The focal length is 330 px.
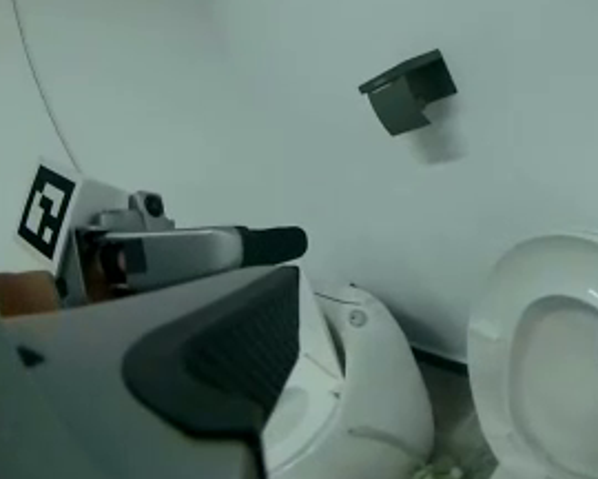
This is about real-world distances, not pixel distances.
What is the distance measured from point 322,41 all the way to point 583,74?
68.7cm

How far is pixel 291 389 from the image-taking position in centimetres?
108.8

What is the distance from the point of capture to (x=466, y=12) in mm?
436

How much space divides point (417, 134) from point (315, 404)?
0.748 meters

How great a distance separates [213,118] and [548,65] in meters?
1.387

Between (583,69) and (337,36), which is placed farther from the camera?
(337,36)

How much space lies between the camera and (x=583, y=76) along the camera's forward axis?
33.3cm

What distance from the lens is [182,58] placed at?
4.649ft

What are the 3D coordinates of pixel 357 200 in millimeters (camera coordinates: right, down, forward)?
(184, -120, 1100)

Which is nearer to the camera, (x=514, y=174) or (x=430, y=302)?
(x=514, y=174)

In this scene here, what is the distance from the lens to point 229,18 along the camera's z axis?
123.9 cm

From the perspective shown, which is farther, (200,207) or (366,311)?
(200,207)

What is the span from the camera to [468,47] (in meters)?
0.475

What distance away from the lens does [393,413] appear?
88.8cm

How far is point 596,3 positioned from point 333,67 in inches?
27.04

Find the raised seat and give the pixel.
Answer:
[545, 367]

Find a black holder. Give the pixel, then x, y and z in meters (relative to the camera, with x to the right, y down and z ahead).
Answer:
(408, 89), at (0.186, -0.264, 0.543)

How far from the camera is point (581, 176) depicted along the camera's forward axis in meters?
0.436

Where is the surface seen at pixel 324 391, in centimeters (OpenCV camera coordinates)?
(4.7, 40.5, 95.4)
